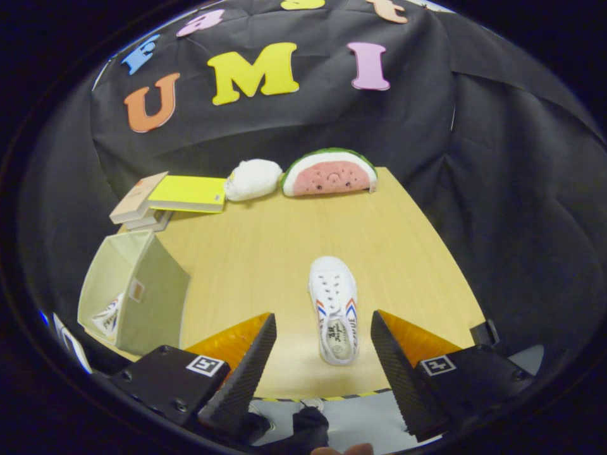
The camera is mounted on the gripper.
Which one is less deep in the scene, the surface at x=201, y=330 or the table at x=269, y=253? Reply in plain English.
Looking at the surface at x=201, y=330 and the table at x=269, y=253, the camera sits closer to the surface at x=201, y=330.
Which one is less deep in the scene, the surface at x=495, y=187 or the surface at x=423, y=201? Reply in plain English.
Looking at the surface at x=495, y=187 and the surface at x=423, y=201, the camera sits closer to the surface at x=495, y=187.
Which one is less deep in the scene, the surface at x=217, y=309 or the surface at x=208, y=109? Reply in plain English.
Looking at the surface at x=217, y=309 and the surface at x=208, y=109, the camera sits closer to the surface at x=217, y=309.
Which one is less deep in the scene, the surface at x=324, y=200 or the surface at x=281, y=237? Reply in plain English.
Looking at the surface at x=324, y=200 and the surface at x=281, y=237, the camera sits closer to the surface at x=281, y=237.
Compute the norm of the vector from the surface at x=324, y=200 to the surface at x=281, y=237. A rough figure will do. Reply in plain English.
A straight line from the surface at x=324, y=200 to the surface at x=281, y=237 would be 19 centimeters long.
